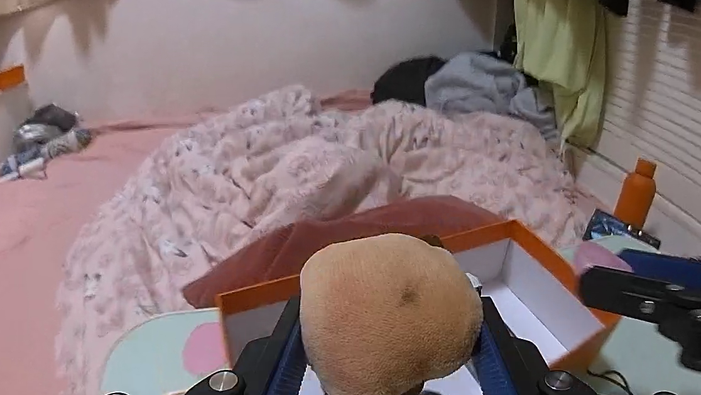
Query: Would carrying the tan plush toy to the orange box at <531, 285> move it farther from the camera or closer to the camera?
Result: farther
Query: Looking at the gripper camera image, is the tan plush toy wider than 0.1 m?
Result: no
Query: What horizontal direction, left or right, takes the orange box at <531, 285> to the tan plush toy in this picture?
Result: left
